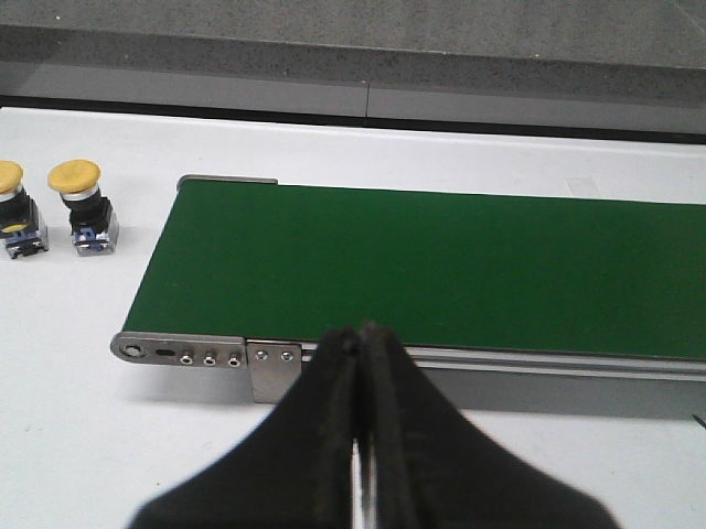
Question: Please tell me the depth of the point at x=554, y=366 as seen from the camera. (Unit: cm) Just the number.
Answer: 33.8

Question: which is nearer, the point at x=307, y=204 or the point at x=71, y=114
Answer: point at x=307, y=204

Question: I need to know if the point at x=221, y=341 is closer than 14cm to the camera.
Answer: no

Question: What's the range from the camera to the point at x=18, y=78 in cm? Just the number.
Answer: 60.1

